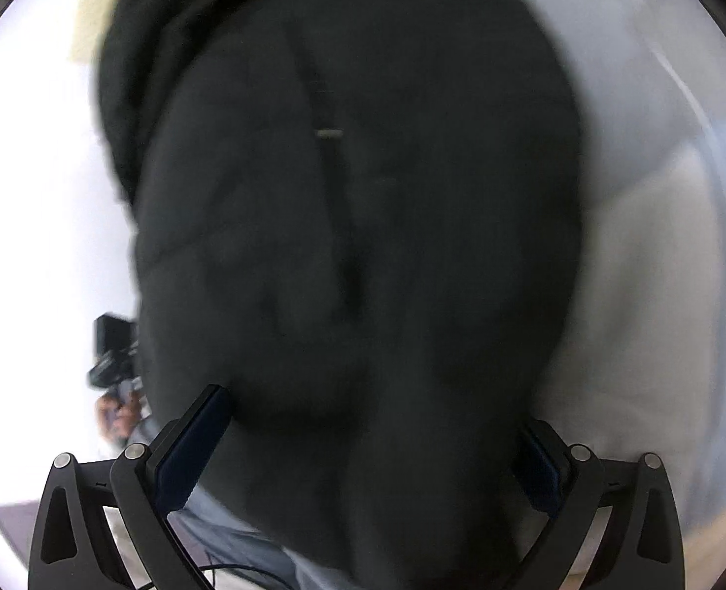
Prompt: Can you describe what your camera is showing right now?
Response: A large piece of black fabric, which looks like a garment, fills the middle of the view, with pale grey and white areas around it. My two dark gripper fingers reach in from the bottom corners. At the left edge, a hand is next to a small black device.

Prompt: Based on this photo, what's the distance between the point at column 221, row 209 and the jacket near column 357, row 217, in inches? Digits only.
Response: 3.0

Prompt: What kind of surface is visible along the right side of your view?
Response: A pale grey and whitish, cloth-like surface

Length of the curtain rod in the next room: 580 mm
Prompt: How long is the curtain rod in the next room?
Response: The curtain rod in the next room is 580 mm long.

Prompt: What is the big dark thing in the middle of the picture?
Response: It is a piece of black fabric that looks like a garment.

